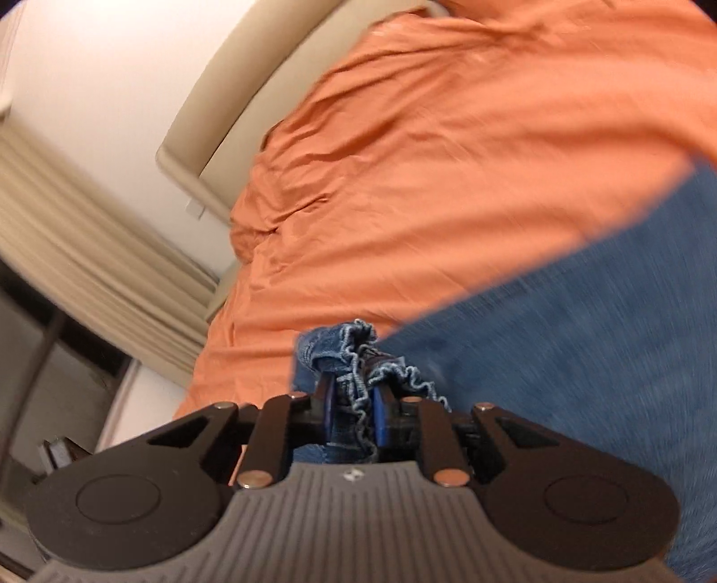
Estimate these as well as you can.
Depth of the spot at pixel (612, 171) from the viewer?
198 millimeters.
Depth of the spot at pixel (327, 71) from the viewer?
697 millimeters.
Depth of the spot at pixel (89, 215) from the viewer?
1272 millimeters.
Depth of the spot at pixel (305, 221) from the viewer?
700 millimeters.
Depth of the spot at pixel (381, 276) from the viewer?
381 millimeters.
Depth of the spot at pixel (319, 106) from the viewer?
715 millimeters.
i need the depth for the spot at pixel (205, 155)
1168 millimeters.
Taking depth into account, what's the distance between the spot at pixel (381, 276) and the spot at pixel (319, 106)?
570 millimeters.
